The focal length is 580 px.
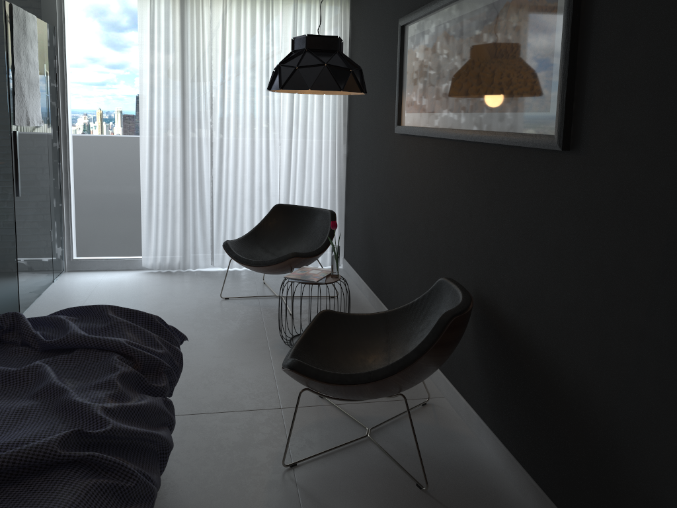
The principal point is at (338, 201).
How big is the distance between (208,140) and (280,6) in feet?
4.41

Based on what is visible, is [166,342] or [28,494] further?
[166,342]

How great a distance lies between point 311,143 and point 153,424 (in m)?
3.73

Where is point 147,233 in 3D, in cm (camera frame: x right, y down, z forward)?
(-170, 28, 521)

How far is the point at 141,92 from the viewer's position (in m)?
5.02

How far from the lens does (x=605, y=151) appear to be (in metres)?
1.79

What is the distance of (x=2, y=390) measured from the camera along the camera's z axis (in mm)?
1863

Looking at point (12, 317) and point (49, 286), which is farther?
point (49, 286)

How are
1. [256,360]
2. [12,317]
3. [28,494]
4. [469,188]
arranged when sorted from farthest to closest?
[256,360]
[469,188]
[12,317]
[28,494]

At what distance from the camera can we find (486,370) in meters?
2.59

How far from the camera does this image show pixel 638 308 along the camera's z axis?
164 cm

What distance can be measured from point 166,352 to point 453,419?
1.43 meters

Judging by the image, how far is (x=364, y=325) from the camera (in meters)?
2.92

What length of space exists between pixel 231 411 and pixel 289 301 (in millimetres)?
1718

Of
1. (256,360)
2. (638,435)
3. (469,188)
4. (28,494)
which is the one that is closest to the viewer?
(28,494)

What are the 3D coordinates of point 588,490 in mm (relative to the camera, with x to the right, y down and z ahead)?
(798, 922, 1866)

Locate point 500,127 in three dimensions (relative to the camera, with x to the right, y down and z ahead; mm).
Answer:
(678, -312, 2448)

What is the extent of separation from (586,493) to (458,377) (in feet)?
3.40

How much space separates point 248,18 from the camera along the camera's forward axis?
5152 millimetres

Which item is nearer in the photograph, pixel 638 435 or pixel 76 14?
pixel 638 435

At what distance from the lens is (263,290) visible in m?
4.80

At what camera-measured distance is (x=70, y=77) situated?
502cm

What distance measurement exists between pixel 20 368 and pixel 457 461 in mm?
1729
